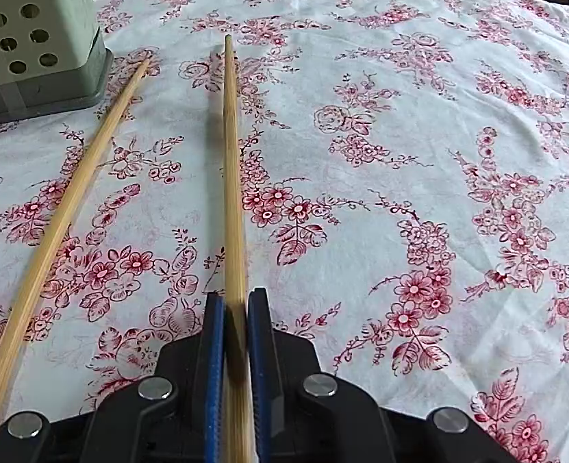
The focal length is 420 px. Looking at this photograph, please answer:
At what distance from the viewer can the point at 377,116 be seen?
0.189 metres

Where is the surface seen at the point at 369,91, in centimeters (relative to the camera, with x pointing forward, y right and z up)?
(20.0, 4.3, 6.9)

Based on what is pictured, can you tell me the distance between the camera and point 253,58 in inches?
8.45

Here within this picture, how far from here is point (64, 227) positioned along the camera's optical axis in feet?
0.471

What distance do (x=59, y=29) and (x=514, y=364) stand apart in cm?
22.3

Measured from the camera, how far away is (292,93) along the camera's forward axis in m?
0.197

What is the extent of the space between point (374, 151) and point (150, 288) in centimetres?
10.6

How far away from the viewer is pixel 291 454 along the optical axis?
6.9 centimetres

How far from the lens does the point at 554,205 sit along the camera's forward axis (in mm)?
157

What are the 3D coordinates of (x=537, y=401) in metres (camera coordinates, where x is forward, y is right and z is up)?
(0.110, 0.082, -0.055)

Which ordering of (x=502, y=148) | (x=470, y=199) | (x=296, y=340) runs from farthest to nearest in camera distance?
(x=502, y=148) → (x=470, y=199) → (x=296, y=340)

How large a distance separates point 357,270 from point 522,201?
8.3 centimetres

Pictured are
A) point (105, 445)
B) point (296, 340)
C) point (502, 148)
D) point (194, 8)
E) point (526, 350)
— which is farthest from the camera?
point (194, 8)

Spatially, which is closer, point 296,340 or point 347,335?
point 296,340

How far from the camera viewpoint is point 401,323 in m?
0.128

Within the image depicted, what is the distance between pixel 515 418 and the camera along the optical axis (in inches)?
4.23

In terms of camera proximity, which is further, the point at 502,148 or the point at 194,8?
the point at 194,8

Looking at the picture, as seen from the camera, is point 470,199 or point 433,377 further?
point 470,199

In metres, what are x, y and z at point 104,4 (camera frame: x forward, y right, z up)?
(0.262, -0.132, 0.169)

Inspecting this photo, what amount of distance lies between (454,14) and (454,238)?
8.31 inches

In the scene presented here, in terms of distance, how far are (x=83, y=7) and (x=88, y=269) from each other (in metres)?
0.130

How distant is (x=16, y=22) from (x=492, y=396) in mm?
235

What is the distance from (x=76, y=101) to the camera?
0.614 feet
